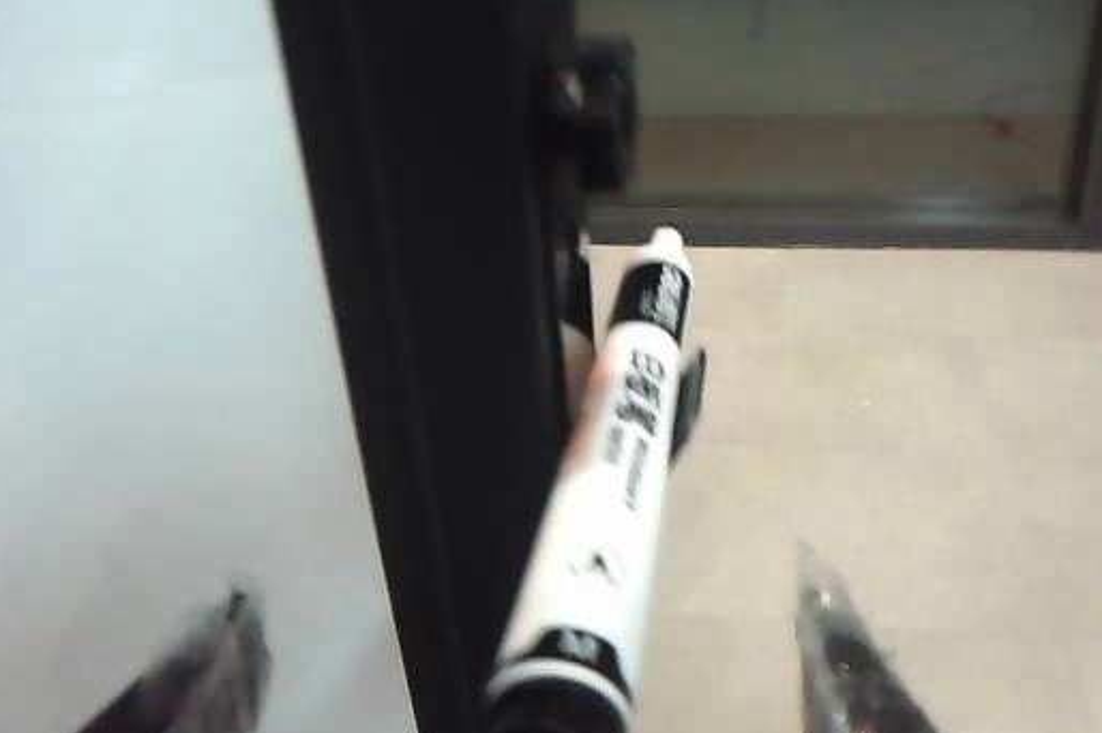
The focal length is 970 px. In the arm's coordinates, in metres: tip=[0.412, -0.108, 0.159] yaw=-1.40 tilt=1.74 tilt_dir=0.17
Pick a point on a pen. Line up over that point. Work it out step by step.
Pen: at (605, 502)
Going straight down, the gripper lands at: (534, 685)
Offset right in the picture ≈ 0.007 m
Offset up in the picture ≈ 0.027 m
Picture right, in the arm's axes = (cos(yaw), sin(yaw)) = (cos(-1.40), sin(-1.40)) = (0.170, -0.985)
Picture up, in the arm's axes = (-sin(yaw), cos(yaw)) = (0.985, 0.170)
Move = offset right · picture right + offset up · picture up = 0.007 · (0.170, -0.985) + 0.027 · (0.985, 0.170) = (0.028, -0.002) m
Goal = tip + move = (0.412, -0.108) + (0.028, -0.002) = (0.440, -0.110) m
Length of the move = √(0.028² + (-0.002)²) = 0.028 m
Lined up before the move (within 0.02 m)? 0.028 ≥ 0.02, so no
